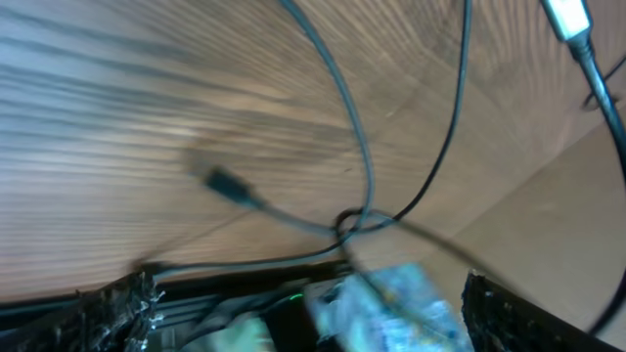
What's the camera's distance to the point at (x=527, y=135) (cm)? Roughly 45.1 cm from the viewpoint.
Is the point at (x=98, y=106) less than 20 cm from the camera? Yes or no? Yes
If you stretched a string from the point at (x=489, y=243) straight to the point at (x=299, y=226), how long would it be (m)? They're about 0.590 m apart.
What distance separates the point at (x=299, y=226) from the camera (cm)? Depth: 32.1 cm.
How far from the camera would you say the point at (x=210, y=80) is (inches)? Roughly 6.0 in.
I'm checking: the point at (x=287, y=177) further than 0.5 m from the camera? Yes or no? No
